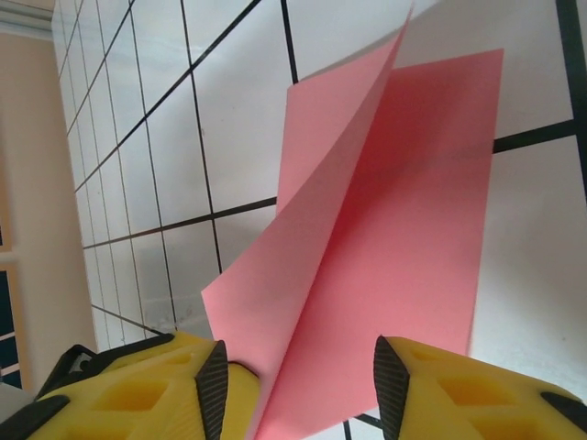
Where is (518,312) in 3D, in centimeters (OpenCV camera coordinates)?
(6.5, 2.5, 10.3)

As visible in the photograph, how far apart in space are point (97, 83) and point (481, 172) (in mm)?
466

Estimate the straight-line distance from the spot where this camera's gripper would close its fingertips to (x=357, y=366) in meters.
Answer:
0.069

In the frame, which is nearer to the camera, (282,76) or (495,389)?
(495,389)

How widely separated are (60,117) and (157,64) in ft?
1.647

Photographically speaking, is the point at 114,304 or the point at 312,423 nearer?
the point at 312,423

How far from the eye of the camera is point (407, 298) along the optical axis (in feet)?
0.426

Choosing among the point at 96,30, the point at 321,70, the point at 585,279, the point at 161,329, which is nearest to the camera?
the point at 585,279

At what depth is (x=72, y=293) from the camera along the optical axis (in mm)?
653

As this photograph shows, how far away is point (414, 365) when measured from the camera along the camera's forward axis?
2.87 inches

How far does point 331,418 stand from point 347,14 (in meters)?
0.173

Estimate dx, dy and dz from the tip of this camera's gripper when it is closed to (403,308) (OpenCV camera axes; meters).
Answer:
(0.038, -0.004, 0.039)

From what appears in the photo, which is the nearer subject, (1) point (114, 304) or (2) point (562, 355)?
(2) point (562, 355)

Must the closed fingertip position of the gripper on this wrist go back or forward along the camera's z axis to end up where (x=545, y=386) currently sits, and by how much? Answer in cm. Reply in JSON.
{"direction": "back", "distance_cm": 2.8}

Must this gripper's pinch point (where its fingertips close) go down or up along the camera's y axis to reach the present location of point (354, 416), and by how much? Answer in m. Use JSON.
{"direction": "down", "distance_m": 0.051}

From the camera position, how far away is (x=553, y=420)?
0.055 m

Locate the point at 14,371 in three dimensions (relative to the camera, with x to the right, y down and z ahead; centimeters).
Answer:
(-46.5, 24.6, 59.8)

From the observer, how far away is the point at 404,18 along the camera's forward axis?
0.120 meters

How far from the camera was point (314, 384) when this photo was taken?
0.173 m

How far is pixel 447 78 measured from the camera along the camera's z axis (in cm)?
11.2

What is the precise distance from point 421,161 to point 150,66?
262 mm

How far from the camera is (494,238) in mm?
106

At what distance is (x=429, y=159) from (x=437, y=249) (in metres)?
0.030

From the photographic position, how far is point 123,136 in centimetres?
37.7

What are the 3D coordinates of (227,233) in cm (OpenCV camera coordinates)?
(-4.2, 0.6, 22.9)

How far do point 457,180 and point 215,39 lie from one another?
17.0 centimetres

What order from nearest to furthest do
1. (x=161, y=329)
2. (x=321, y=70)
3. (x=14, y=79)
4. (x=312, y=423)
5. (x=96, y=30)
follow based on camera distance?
1. (x=321, y=70)
2. (x=312, y=423)
3. (x=161, y=329)
4. (x=96, y=30)
5. (x=14, y=79)
